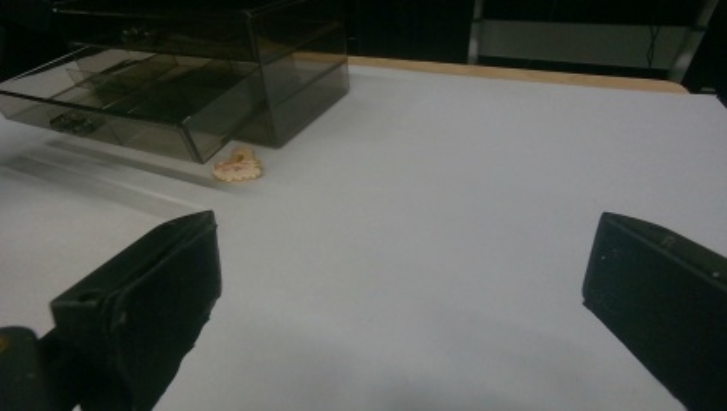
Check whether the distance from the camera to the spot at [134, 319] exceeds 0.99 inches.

Yes

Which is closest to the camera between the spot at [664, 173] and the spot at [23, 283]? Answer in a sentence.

The spot at [23, 283] sits closer.

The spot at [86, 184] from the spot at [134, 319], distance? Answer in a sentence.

That's roughly 11.7 inches.

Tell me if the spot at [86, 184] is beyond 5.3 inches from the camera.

Yes

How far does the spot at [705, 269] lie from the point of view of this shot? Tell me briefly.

Somewhere near 2.4 inches.

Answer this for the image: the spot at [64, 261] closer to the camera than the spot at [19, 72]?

Yes

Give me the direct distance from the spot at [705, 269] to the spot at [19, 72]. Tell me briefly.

Straight line: 32.2 inches.

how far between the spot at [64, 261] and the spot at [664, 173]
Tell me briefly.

Around 15.7 inches.

